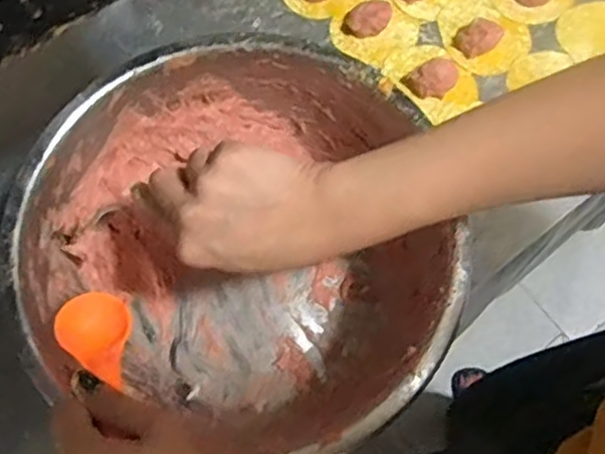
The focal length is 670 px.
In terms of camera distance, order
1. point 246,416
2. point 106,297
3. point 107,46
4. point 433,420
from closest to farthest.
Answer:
point 106,297 → point 246,416 → point 107,46 → point 433,420

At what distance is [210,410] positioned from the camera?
1.607 feet

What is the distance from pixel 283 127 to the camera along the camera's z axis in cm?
52.8

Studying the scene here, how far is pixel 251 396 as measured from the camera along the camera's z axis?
496 millimetres

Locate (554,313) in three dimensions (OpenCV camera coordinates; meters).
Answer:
(0.504, 0.175, 1.340)

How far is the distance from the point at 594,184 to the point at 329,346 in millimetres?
242

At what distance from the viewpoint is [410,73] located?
1.919 ft

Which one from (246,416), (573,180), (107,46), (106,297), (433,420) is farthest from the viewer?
(433,420)

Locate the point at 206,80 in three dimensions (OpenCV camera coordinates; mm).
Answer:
(-70, -107, 490)

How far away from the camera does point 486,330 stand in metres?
1.415

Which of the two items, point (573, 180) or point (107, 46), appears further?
point (107, 46)

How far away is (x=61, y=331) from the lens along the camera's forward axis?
1.228 feet

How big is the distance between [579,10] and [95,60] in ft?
1.431

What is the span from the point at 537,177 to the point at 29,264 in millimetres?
306

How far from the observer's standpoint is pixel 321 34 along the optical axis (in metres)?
0.613

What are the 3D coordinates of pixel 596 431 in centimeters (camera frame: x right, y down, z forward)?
(13.7, 9.6, 31.1)

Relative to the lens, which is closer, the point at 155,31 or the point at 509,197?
the point at 509,197

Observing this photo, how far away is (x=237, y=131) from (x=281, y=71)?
6.1 cm

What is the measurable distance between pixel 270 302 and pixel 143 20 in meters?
0.292

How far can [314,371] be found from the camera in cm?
50.1

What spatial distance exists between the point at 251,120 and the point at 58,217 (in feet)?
0.534

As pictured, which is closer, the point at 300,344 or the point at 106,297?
the point at 106,297

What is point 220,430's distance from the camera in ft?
1.572
